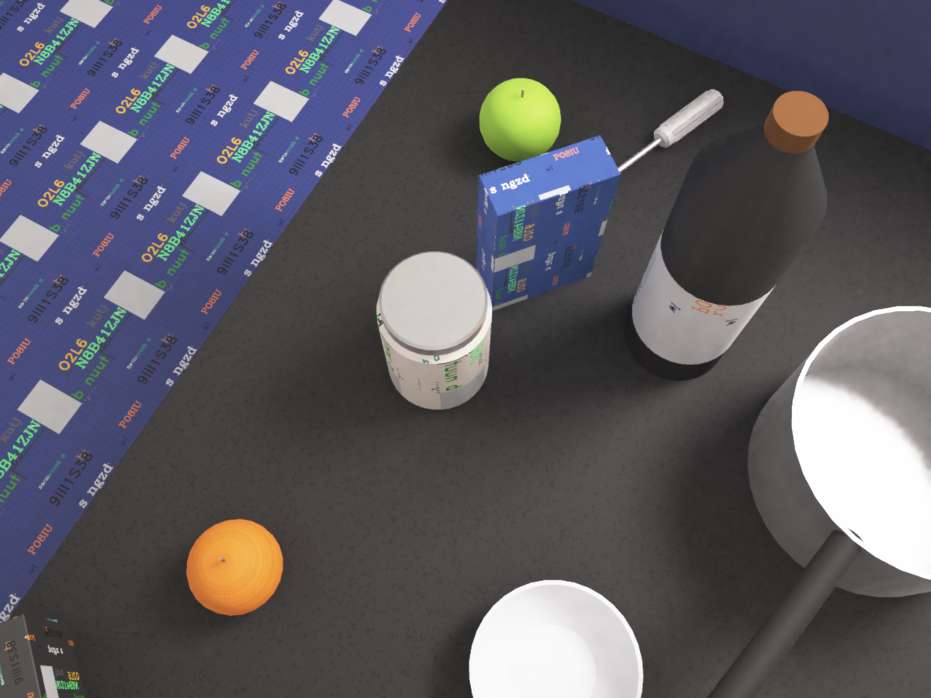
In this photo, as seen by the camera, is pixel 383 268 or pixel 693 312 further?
pixel 383 268

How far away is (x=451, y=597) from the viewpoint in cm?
68.6

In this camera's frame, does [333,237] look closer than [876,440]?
No

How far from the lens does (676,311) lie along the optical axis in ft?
2.108

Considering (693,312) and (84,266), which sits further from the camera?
(84,266)

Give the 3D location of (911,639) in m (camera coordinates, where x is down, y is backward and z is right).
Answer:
(0.223, -0.674, 0.342)

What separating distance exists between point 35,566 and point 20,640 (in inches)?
36.05

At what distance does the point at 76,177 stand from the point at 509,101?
1.207m

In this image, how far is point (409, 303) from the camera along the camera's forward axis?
2.069ft

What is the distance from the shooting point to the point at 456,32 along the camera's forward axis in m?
0.890

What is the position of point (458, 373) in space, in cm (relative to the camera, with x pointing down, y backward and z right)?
(1.8, -66.5, -0.6)

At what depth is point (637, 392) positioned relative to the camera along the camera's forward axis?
74.8 cm

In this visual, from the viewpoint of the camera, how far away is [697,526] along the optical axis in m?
0.706

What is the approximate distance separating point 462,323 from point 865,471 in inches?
14.27

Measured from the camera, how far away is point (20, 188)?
1.679 meters

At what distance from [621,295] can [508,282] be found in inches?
4.47

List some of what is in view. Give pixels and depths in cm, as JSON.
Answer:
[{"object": "bottle", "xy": [729, 240], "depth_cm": 53.6}, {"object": "box", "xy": [543, 220], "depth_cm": 65.5}]

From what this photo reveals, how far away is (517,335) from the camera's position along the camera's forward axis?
767 millimetres
